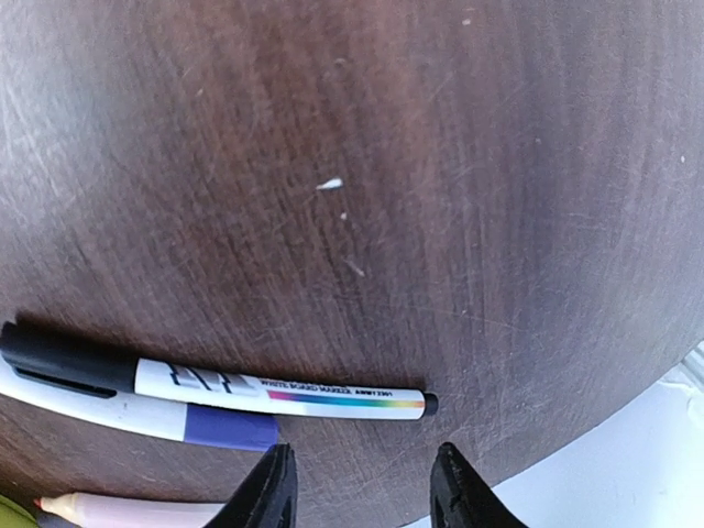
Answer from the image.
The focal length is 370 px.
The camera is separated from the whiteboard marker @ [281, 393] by 10 centimetres.
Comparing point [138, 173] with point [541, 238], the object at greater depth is point [541, 238].
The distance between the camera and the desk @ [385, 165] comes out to 8 centimetres.
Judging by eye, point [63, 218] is 7 centimetres from the camera.
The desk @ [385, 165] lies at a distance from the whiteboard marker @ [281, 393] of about 7 centimetres.
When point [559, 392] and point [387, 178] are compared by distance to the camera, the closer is point [387, 178].
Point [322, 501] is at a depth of 17 centimetres.
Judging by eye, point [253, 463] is 13 centimetres from the camera.
